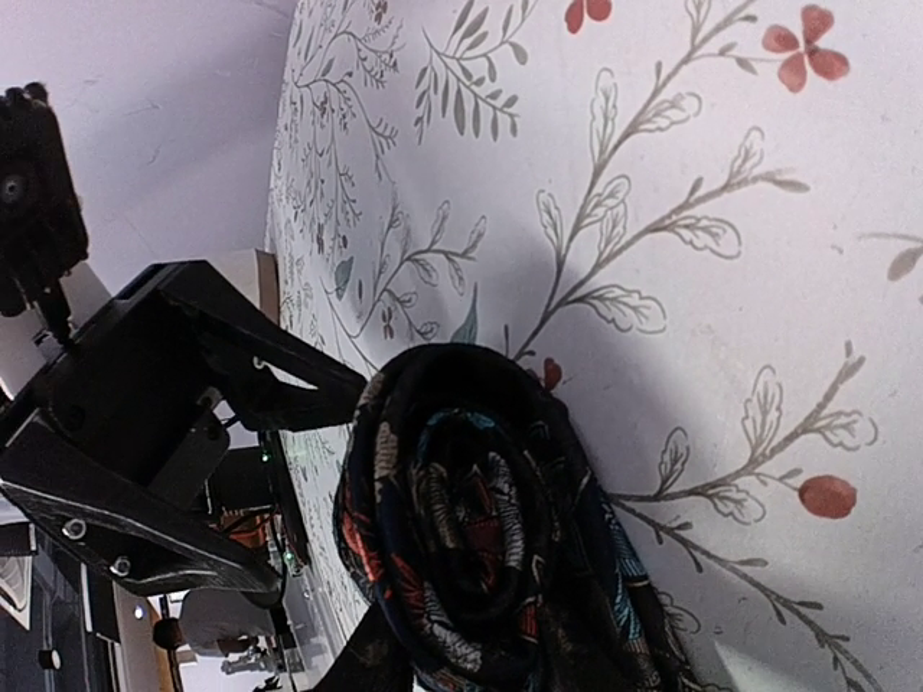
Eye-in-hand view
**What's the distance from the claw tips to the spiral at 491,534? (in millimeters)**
It measures 25mm.

